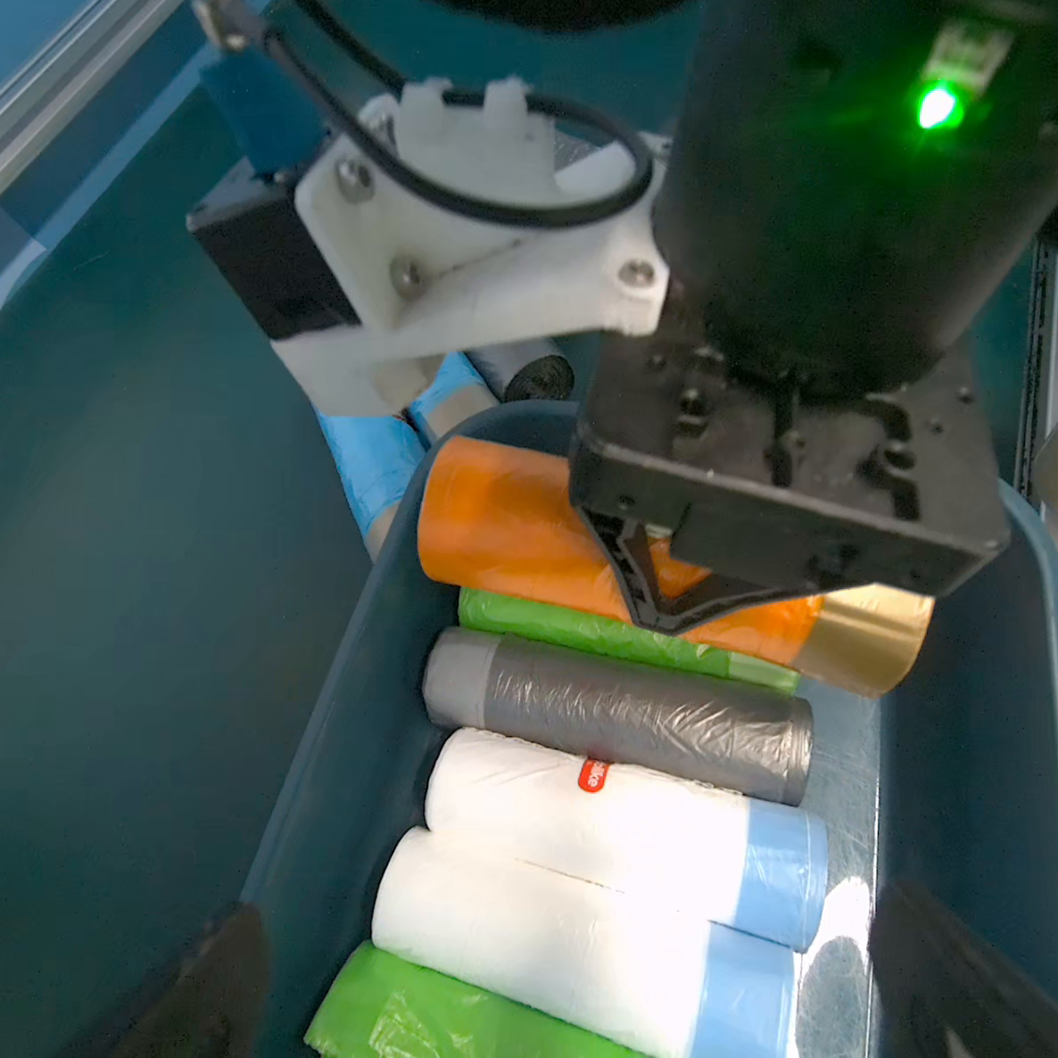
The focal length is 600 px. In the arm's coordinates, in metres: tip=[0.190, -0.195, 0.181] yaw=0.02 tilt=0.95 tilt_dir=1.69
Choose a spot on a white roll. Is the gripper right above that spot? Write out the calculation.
White roll: pixel (632, 829)
Going straight down, the gripper lands at: (610, 894)
Error right in the picture ≈ 0.009 m
Error up in the picture ≈ 0.019 m
Picture right, in the arm's axes = (cos(yaw), sin(yaw)) = (cos(0.02), sin(0.02)) = (1.000, 0.020)
Picture up, in the arm's axes = (-sin(yaw), cos(yaw)) = (-0.020, 1.000)
Move = error right * picture right + error up * picture up = 0.009 * (1.000, 0.020) + 0.019 * (-0.020, 1.000) = (0.009, 0.019) m
Target = tip + move = (0.190, -0.195) + (0.009, 0.019) = (0.199, -0.176) m
Length of the move = sqrt(0.009^2 + 0.019^2) = 0.021 m
Lined up (within 0.02 m)? 0.021 >= 0.02, so no
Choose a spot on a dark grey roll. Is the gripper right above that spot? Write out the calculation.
Dark grey roll: pixel (704, 729)
Going straight down, the gripper lands at: (610, 894)
Error right in the picture ≈ 0.038 m
Error up in the picture ≈ 0.051 m
Picture right, in the arm's axes = (cos(yaw), sin(yaw)) = (cos(0.02), sin(0.02)) = (1.000, 0.020)
Picture up, in the arm's axes = (-sin(yaw), cos(yaw)) = (-0.020, 1.000)
Move = error right * picture right + error up * picture up = 0.038 * (1.000, 0.020) + 0.051 * (-0.020, 1.000) = (0.037, 0.052) m
Target = tip + move = (0.190, -0.195) + (0.037, 0.052) = (0.227, -0.143) m
Length of the move = sqrt(0.037^2 + 0.052^2) = 0.064 m
Lined up (within 0.02 m)? 0.064 >= 0.02, so no
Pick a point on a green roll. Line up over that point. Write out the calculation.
Green roll: pixel (490, 614)
Going straight down, the gripper lands at: (610, 894)
Error right in the picture ≈ -0.048 m
Error up in the picture ≈ 0.103 m
Picture right, in the arm's axes = (cos(yaw), sin(yaw)) = (cos(0.02), sin(0.02)) = (1.000, 0.020)
Picture up, in the arm's axes = (-sin(yaw), cos(yaw)) = (-0.020, 1.000)
Move = error right * picture right + error up * picture up = -0.048 * (1.000, 0.020) + 0.103 * (-0.020, 1.000) = (-0.050, 0.102) m
Target = tip + move = (0.190, -0.195) + (-0.050, 0.102) = (0.140, -0.093) m
Length of the move = sqrt((-0.050)^2 + 0.102^2) = 0.114 m
Lined up before the move (within 0.02 m)? 0.114 >= 0.02, so no
